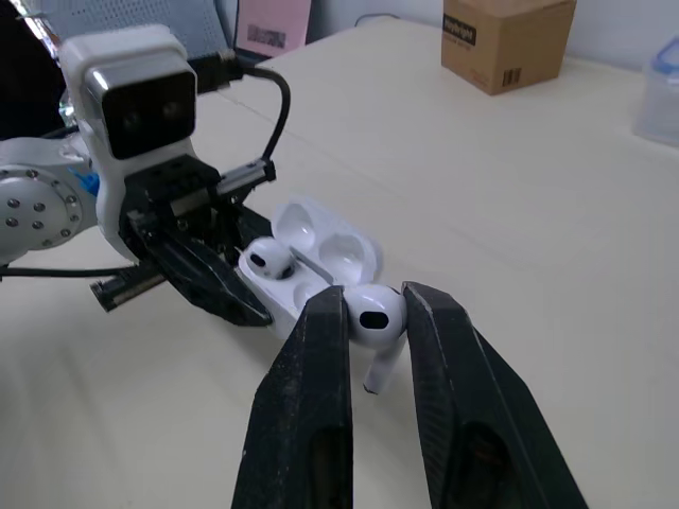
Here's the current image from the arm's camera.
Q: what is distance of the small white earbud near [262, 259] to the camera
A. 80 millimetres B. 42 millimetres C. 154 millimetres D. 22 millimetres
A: C. 154 millimetres
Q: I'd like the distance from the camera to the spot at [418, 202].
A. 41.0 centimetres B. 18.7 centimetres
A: A. 41.0 centimetres
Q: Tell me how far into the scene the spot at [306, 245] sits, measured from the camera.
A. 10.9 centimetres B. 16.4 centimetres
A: B. 16.4 centimetres
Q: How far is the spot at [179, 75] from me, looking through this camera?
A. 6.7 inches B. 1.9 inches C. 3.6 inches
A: A. 6.7 inches
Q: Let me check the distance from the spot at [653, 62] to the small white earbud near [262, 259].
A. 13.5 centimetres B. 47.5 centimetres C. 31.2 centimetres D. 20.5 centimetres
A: B. 47.5 centimetres
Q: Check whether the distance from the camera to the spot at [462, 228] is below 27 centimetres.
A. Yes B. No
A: B. No
